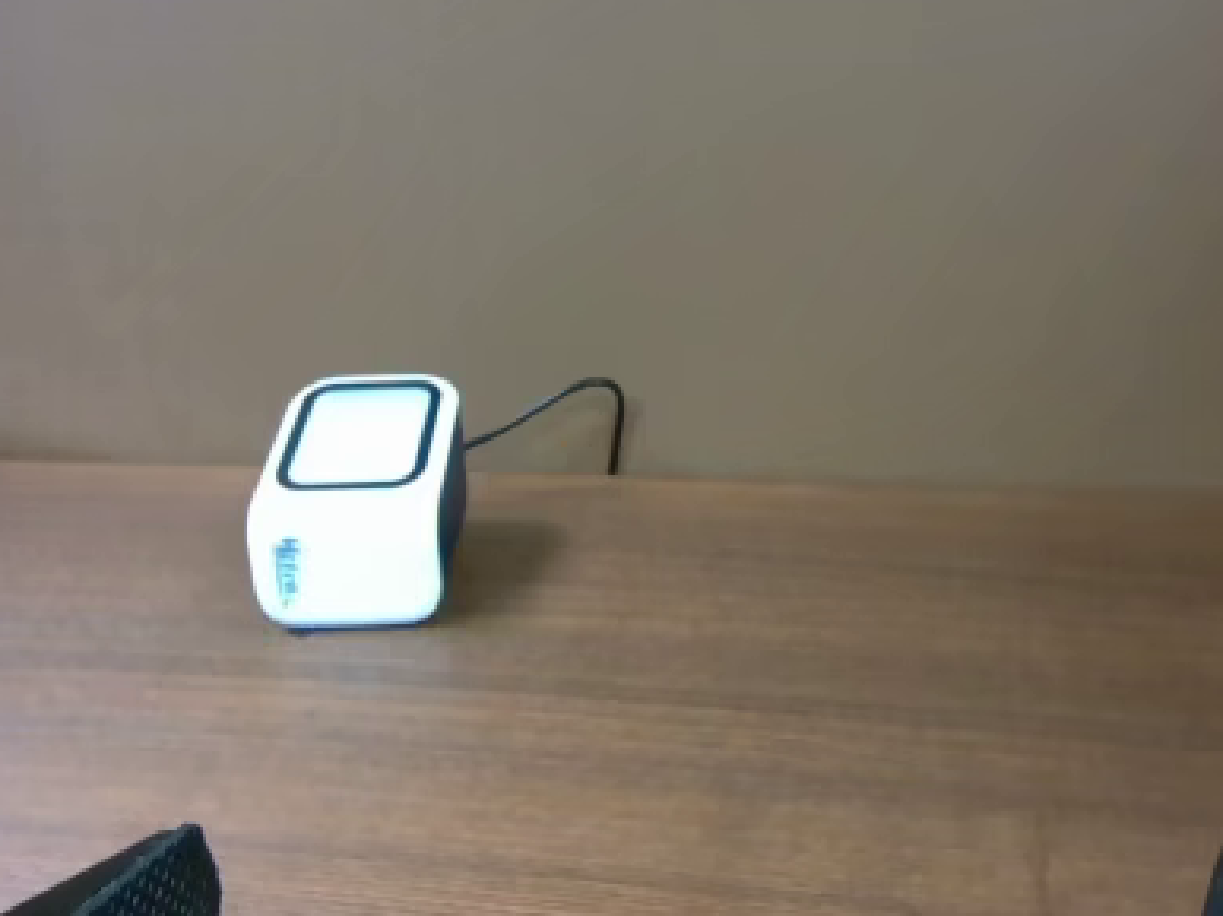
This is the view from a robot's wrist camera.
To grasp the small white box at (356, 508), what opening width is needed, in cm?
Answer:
9.7 cm
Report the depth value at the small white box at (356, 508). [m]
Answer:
0.472 m
